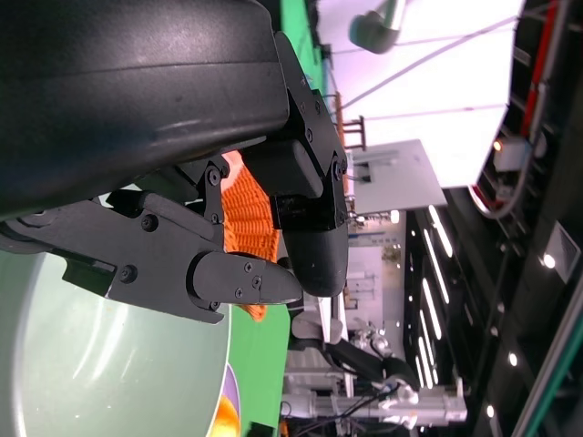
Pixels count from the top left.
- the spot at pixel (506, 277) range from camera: 5.06 m
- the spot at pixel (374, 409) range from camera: 2.59 m
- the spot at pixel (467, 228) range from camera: 5.66 m
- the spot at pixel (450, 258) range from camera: 6.08 m
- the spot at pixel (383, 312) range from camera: 6.13 m
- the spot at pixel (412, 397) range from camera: 2.35 m
